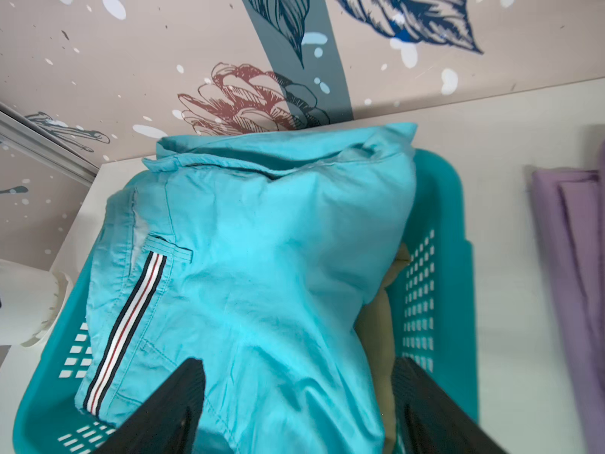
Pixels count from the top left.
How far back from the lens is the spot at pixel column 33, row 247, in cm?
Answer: It's roughly 51.0 cm from the lens.
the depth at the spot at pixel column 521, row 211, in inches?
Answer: Approximately 9.3 in.
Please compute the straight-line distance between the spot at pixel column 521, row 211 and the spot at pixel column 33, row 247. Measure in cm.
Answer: 80.6 cm or so.
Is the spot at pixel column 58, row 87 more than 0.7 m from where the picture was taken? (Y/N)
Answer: N
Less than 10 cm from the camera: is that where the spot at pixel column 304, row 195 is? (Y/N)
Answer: N
